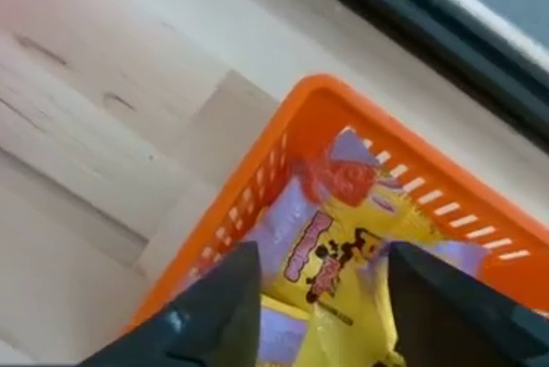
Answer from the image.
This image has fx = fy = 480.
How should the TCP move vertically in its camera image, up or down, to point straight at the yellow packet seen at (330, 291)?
down
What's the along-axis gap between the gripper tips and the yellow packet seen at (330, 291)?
1.2 inches
